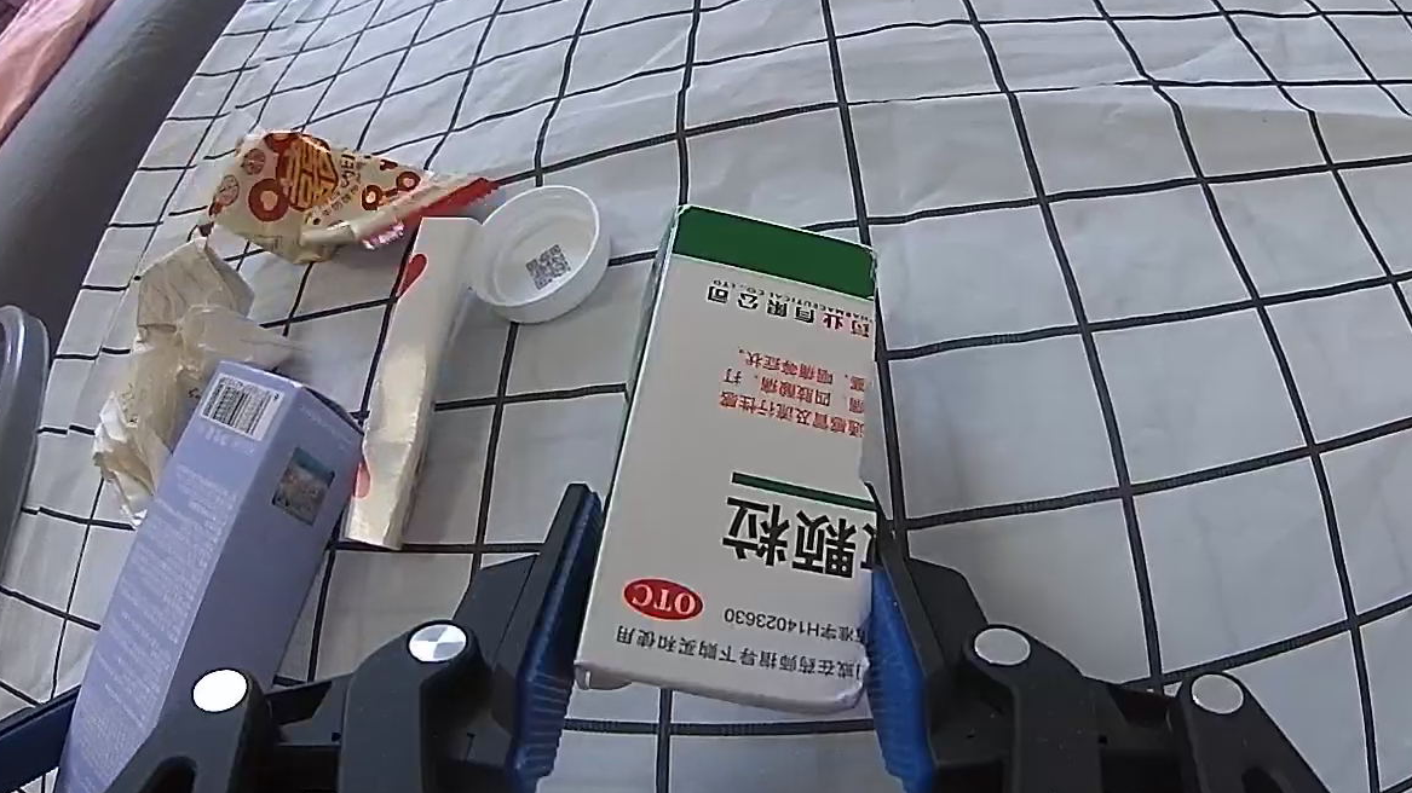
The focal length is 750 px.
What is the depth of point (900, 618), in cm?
8.6
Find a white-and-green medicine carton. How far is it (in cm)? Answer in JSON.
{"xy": [735, 580], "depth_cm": 9.3}
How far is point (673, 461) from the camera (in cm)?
10.0
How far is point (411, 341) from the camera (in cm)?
17.3
